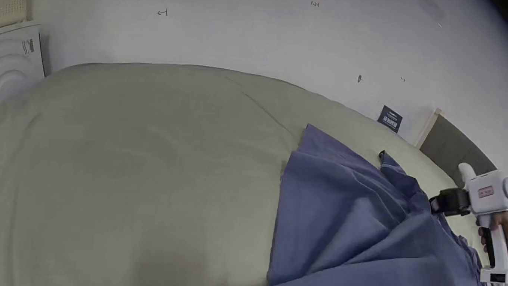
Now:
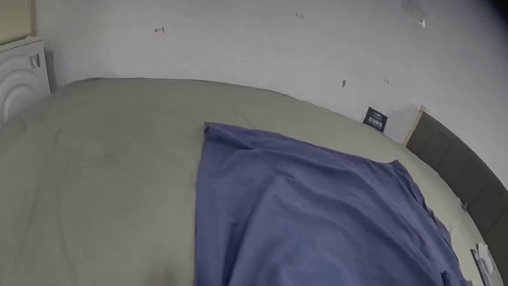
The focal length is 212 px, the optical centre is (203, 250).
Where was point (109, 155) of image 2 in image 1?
[83, 143]
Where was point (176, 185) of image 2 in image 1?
[166, 184]
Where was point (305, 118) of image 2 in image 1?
[321, 110]
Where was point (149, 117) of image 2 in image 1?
[141, 99]
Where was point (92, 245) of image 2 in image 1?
[40, 279]
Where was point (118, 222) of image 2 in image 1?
[78, 242]
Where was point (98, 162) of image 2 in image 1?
[68, 153]
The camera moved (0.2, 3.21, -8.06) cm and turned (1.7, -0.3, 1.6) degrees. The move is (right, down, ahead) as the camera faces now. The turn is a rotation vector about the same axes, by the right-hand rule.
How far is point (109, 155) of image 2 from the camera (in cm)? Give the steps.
Same point in image 1: (83, 143)
Lens distortion: too large to triangulate
Depth by eye ~ 29.3 cm
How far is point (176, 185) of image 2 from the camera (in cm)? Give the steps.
Same point in image 1: (166, 184)
Lens distortion: small
With the camera's turn undone = (166, 184) rotated by (-1.7, 0.3, -1.6) degrees = (166, 192)
Disparity in x = 166 - 176 = -10 px
Pixels from centre = 166 - 203 = -37 px
Depth = (focal length * move right - pixels from centre * move ahead) / disparity = (212 * 0.2 - (-37) * (-8.06)) / (-10) = (42.4 - 298.22) / (-10) = -255.82 / (-10) = 25.6 cm
